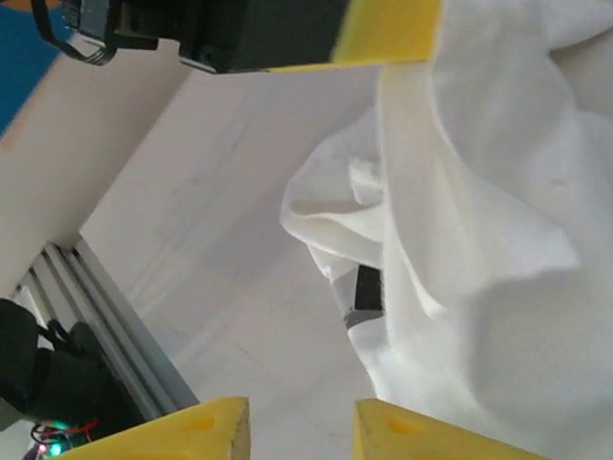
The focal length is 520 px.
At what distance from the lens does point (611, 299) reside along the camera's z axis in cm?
15.5

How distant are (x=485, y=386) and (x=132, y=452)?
0.101 meters

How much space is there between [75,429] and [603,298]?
0.432 m

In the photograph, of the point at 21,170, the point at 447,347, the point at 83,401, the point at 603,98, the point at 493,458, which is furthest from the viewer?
the point at 21,170

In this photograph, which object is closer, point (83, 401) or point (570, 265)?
point (570, 265)

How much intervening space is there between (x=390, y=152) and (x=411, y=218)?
23mm

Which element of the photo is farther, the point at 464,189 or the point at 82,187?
the point at 82,187

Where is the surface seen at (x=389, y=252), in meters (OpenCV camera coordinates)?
(0.027, 0.007, 0.171)

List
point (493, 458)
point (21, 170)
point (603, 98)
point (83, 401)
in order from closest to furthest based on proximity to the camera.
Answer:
point (493, 458)
point (603, 98)
point (83, 401)
point (21, 170)

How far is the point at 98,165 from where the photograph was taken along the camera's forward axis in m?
0.713

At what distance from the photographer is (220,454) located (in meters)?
0.070

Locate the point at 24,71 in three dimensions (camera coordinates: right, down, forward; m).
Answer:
(-0.343, -0.193, 0.620)

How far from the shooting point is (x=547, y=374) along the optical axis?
146 mm

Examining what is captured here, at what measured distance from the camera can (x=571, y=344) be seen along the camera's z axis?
0.492 ft

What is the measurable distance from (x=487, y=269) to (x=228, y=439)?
9.9 cm

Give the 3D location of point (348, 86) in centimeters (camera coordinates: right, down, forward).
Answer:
(3.8, -12.8, 46.5)

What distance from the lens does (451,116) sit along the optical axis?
16.1 centimetres

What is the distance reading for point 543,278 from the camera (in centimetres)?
14.8

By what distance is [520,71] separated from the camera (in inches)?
6.46

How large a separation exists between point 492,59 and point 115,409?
1.393 feet

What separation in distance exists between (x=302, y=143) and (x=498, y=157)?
1.022ft

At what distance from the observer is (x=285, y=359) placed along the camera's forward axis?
1.200 ft

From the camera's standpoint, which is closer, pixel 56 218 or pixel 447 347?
pixel 447 347
